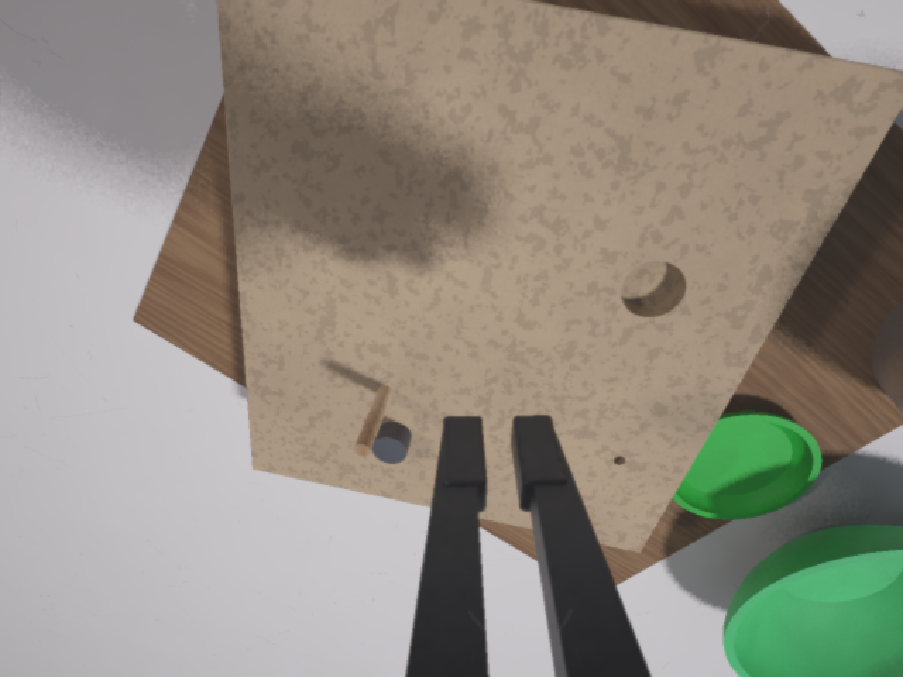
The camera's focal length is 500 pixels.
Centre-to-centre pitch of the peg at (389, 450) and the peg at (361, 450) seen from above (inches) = 0.8
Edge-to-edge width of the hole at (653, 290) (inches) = 0.7
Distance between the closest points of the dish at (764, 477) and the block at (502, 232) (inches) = 0.2
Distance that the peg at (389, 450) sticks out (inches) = 0.3
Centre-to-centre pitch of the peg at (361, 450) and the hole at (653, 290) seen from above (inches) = 3.7
